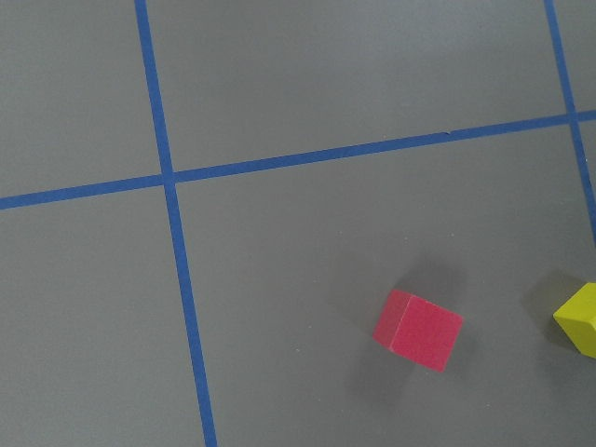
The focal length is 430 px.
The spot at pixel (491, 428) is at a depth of 408mm.
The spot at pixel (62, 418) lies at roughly 368mm from the camera.
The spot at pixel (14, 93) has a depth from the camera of 379mm.
